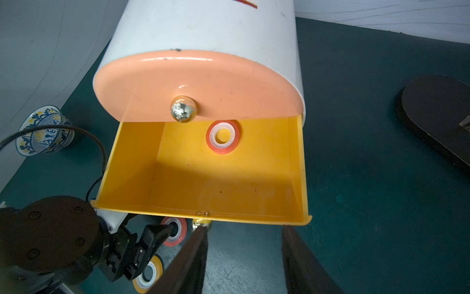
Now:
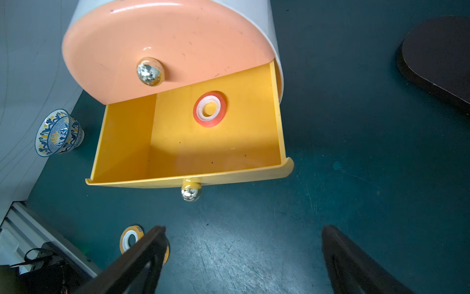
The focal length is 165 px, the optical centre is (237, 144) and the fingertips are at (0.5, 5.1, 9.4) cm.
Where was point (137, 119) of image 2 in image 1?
[148, 136]
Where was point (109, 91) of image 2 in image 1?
[130, 114]
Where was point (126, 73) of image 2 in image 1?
[157, 105]
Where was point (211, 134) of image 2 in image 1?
[221, 161]
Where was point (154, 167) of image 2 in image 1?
[158, 187]
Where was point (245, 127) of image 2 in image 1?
[257, 161]
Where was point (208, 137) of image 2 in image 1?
[219, 164]
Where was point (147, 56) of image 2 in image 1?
[184, 95]
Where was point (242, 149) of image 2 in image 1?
[252, 183]
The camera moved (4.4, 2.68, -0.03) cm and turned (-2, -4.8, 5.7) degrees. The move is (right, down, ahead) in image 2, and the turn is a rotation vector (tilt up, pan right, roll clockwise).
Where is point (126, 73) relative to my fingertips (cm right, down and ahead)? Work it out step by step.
Match in image 1: (157, 105)
Lens distortion: small
With the camera's turn undone = (157, 105) rotated by (2, 4.8, -5.7) degrees = (169, 108)
Shift in x = 169 - 126 = 43 px
Pixels from centre = 169 - 237 = -68 px
Depth = (focal length · move right - pixels from centre · move ahead) / shift = (165 · 4.4 - (-68) · (-0.03)) / 43 = (726 - 2.04) / 43 = 723.96 / 43 = 16.8 cm
Right of the camera ≈ -11.3 cm
Down from the camera ≈ -6.7 cm
Offset = (right, down, depth) - fingertips = (-11.3, -6.7, 16.8) - (0.5, 5.1, 9.4) = (-11.8, -11.8, 7.4) cm
If I closed now, would that point be between the fingertips? no
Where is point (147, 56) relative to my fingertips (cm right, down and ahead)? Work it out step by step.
Match in image 1: (184, 95)
Lens distortion: small
With the camera's turn undone = (184, 95) rotated by (2, 4.8, -5.7) degrees = (194, 95)
Shift in x = 194 - 147 = 47 px
Pixels from centre = 194 - 237 = -43 px
Depth = (focal length · move right - pixels from centre · move ahead) / shift = (165 · 4.4 - (-43) · (-0.03)) / 47 = (726 - 1.29) / 47 = 724.71 / 47 = 15.4 cm
Right of the camera ≈ -8.4 cm
Down from the camera ≈ -7.7 cm
Offset = (right, down, depth) - fingertips = (-8.4, -7.7, 15.4) - (0.5, 5.1, 9.4) = (-8.9, -12.8, 6.0) cm
If I closed now, would that point be between the fingertips? no
